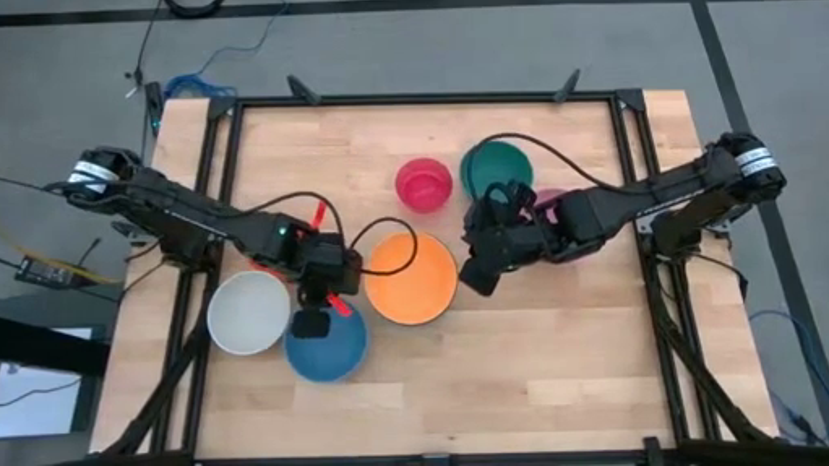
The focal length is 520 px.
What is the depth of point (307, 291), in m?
0.857
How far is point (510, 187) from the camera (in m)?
0.807
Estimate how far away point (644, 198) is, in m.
0.645
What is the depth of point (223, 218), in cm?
71.1
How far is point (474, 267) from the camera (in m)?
0.765
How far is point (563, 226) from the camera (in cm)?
66.1
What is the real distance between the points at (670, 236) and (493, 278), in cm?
34.7
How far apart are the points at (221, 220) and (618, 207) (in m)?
0.526
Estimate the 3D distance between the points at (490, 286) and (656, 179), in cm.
28.0
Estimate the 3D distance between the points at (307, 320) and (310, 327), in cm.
1.3
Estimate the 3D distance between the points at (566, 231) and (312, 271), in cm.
37.6
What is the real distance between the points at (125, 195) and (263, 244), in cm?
18.4
